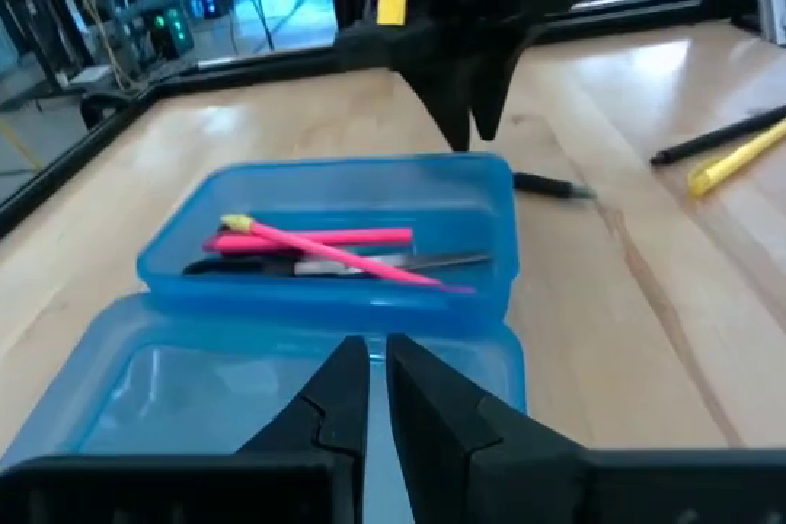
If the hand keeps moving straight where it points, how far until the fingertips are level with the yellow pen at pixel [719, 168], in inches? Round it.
8 in
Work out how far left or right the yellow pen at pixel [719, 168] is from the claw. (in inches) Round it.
10 in right
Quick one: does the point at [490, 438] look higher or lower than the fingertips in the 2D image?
lower
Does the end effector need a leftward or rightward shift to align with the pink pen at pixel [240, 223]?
left
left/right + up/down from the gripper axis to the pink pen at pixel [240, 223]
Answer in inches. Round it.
3 in left and 1 in down
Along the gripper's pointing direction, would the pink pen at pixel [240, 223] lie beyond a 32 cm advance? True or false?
false
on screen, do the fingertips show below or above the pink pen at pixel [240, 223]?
below
